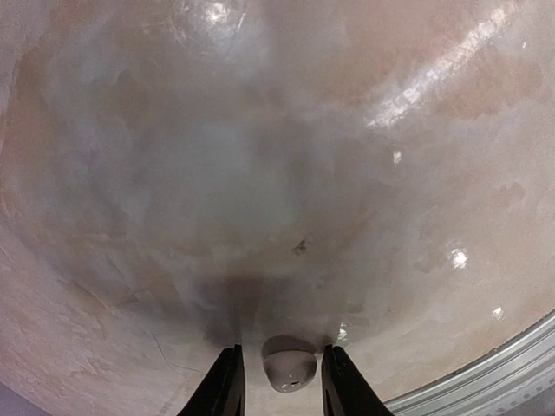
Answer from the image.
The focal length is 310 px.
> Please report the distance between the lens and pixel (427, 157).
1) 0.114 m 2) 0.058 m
2) 0.058 m
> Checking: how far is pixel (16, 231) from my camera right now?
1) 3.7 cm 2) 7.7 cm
2) 7.7 cm
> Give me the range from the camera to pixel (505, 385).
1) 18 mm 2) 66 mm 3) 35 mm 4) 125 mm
4) 125 mm
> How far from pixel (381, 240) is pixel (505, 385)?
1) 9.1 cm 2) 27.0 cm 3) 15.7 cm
3) 15.7 cm
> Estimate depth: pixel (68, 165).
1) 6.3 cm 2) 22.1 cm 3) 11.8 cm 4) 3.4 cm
1) 6.3 cm
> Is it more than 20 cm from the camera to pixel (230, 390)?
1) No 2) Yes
1) No
